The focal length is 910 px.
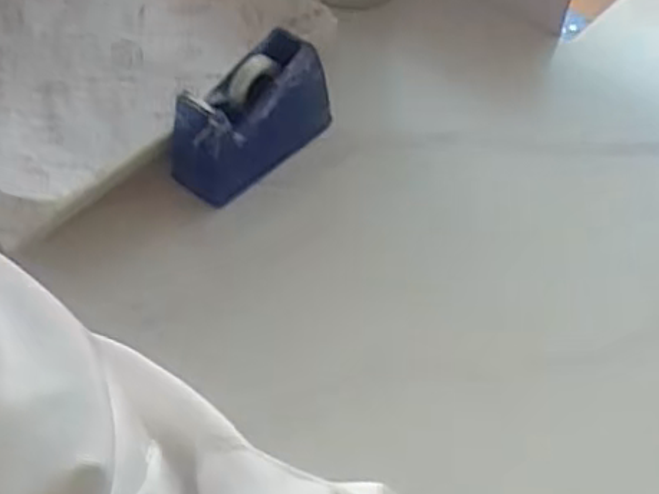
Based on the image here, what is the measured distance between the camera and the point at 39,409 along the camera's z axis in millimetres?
185

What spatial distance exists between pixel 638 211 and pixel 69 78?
1.621 ft

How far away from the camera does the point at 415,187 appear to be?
30.67 inches

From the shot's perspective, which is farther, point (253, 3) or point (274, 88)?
point (253, 3)

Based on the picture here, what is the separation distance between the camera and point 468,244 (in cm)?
79.5

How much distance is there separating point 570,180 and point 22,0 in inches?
19.92

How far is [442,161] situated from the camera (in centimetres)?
77.3

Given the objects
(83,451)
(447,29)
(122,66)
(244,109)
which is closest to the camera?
(83,451)

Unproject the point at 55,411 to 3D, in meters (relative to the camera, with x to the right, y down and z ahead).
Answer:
(-0.057, 0.034, 0.186)

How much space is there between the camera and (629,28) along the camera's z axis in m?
0.846

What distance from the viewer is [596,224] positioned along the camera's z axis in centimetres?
77.5

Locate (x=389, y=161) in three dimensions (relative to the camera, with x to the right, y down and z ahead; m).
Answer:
(0.050, -0.071, 0.755)

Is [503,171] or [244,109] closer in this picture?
[244,109]

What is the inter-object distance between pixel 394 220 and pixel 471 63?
0.190 meters

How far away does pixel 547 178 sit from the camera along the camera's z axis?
2.551ft

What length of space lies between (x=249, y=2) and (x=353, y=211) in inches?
8.58

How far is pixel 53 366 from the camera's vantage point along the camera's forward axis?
0.635 feet

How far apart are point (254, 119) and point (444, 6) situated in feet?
0.857

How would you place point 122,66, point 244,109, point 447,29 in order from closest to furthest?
point 244,109, point 122,66, point 447,29

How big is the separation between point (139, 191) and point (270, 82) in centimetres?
13.8

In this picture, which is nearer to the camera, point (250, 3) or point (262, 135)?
point (262, 135)

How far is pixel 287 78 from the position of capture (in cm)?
68.1

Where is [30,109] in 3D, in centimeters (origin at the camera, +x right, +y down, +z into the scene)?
(-24.1, -11.1, 72.2)
